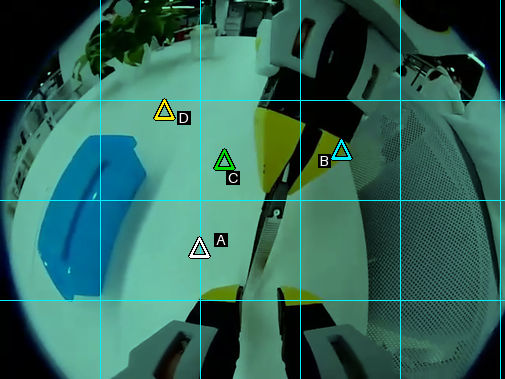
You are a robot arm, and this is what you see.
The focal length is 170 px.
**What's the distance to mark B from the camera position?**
3.2 inches.

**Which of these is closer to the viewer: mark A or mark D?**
Mark A.

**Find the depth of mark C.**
7.2 inches.

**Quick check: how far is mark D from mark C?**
6.7 inches.

